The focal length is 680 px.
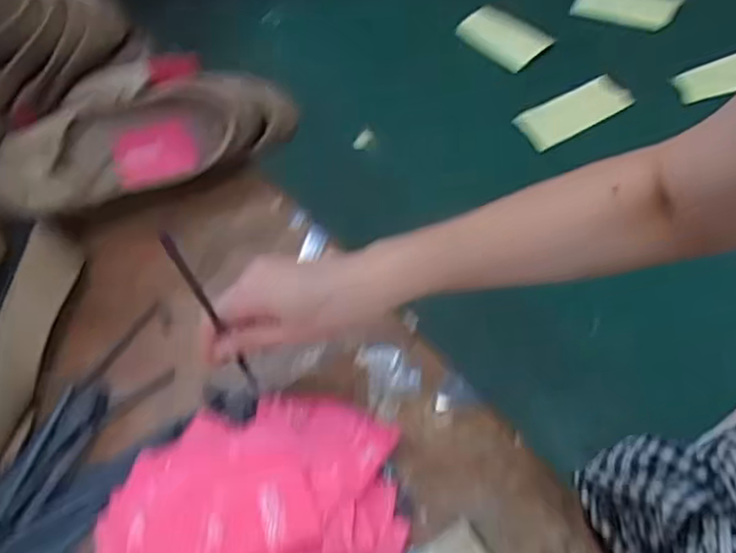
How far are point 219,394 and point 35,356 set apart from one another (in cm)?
17.7

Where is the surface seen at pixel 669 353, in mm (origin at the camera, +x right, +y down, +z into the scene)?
(584, 150, 1297)

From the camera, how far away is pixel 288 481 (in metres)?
0.470

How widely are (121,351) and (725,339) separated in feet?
3.753

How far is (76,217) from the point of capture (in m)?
0.671

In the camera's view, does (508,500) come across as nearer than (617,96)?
Yes

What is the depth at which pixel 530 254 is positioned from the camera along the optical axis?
1.512 ft

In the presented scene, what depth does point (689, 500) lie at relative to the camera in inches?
16.76

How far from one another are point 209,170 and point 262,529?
1.299 feet

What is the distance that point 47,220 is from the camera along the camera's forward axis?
2.138 feet

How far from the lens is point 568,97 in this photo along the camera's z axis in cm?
183.9

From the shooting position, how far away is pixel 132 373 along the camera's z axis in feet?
1.979

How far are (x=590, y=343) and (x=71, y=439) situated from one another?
3.223 feet

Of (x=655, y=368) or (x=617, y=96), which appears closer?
(x=655, y=368)

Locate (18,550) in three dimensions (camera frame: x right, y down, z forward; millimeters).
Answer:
(-260, 204, 498)

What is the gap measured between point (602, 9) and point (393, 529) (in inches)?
76.57

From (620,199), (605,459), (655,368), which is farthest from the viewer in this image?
(655,368)

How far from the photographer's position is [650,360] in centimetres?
129.9

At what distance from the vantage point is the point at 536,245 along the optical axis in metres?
0.458

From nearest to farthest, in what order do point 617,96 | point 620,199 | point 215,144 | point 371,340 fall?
point 620,199 → point 371,340 → point 215,144 → point 617,96

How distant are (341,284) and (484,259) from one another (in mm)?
99

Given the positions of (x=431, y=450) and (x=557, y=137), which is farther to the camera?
(x=557, y=137)

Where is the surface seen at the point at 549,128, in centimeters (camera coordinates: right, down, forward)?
(49.8, -40.4, 186.6)
